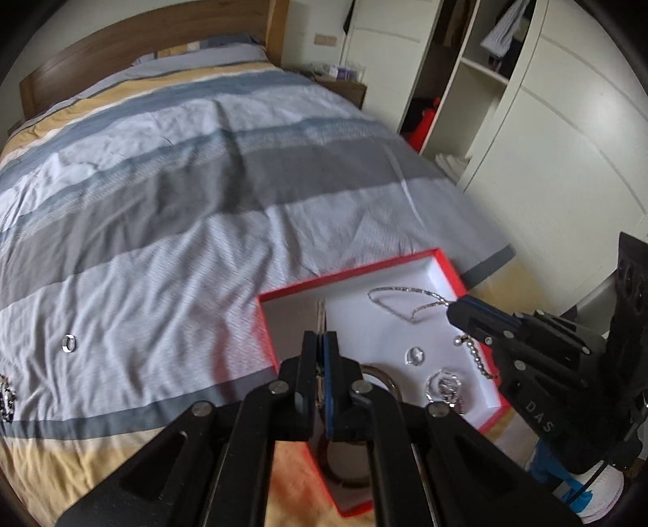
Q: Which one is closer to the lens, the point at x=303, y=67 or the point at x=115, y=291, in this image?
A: the point at x=115, y=291
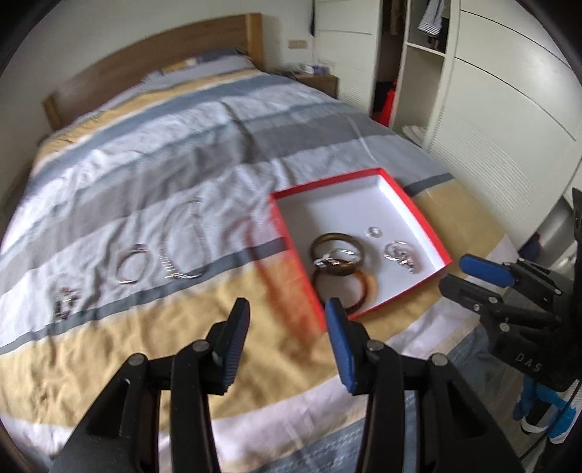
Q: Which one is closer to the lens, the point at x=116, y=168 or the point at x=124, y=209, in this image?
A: the point at x=124, y=209
